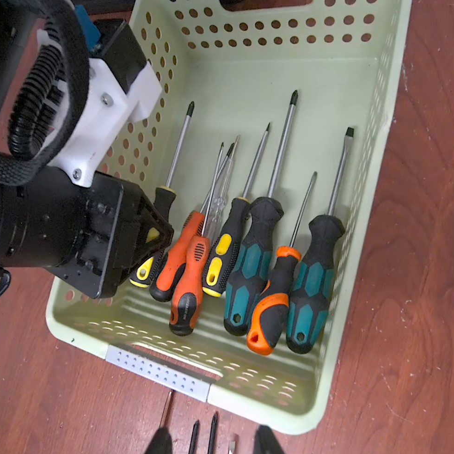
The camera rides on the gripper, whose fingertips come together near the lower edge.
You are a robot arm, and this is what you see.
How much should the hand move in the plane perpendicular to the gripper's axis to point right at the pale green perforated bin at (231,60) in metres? Right 0.009 m, up 0.125 m.
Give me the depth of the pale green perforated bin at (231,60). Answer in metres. Around 0.319 m.
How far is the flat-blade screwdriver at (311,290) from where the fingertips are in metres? Around 0.156 m.
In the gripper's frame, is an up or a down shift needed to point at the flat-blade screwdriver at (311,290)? Down.
